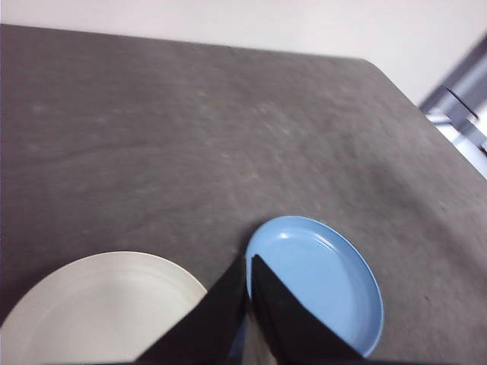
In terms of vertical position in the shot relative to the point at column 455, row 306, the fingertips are further up.
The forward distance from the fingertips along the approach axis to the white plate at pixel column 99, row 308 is 18 cm.
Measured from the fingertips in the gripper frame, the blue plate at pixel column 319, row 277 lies 10 cm right, 22 cm down and 30 cm forward.
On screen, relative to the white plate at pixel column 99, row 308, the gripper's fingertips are higher.
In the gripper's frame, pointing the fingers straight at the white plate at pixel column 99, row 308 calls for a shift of 15 cm left and 17 cm down.
